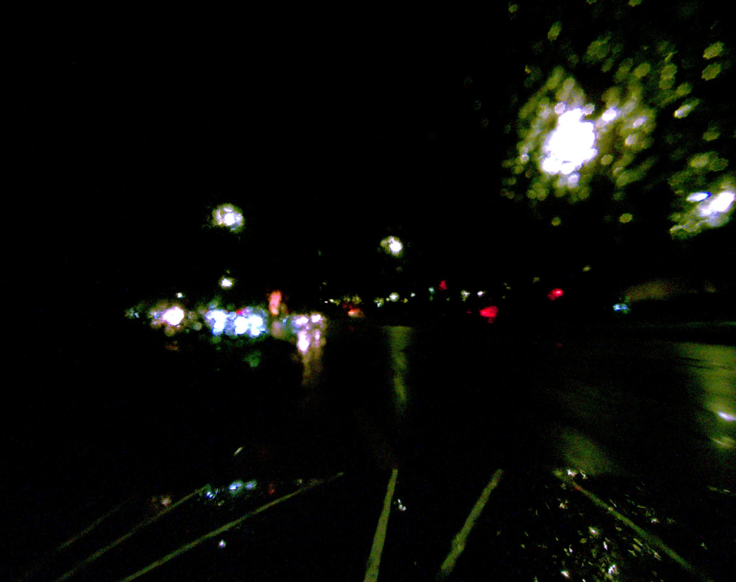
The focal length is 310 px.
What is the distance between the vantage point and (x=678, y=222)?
57.6m

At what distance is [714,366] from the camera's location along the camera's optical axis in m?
6.47

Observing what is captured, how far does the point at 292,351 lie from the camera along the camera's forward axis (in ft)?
42.7

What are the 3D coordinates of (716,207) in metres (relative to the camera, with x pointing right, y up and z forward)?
(65.06, 15.75, 53.54)

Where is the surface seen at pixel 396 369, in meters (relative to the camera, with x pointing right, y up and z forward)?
(0.77, -2.10, 8.18)

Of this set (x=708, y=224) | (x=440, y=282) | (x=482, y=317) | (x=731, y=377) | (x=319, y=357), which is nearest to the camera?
(x=731, y=377)

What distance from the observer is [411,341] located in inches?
542

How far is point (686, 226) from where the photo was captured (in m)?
59.0

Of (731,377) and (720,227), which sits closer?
(731,377)

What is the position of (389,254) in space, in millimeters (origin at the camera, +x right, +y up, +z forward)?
(3243, 5225, 45054)

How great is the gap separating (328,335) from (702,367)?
1658cm

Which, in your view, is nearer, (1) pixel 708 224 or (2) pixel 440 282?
(2) pixel 440 282

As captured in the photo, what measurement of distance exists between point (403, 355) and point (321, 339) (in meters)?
7.60

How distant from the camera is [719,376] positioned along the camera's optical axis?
5726 mm

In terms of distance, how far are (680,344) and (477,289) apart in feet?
45.8

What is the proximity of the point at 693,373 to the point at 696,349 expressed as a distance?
3642mm

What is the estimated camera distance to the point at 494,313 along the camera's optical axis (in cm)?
2440

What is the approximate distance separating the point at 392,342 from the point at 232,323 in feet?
65.6

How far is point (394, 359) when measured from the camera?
9877mm

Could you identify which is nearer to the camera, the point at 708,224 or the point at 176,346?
the point at 176,346

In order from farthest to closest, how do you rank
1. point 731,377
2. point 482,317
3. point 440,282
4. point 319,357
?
1. point 482,317
2. point 440,282
3. point 319,357
4. point 731,377

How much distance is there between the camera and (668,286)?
65483 mm

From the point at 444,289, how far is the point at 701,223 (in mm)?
66987
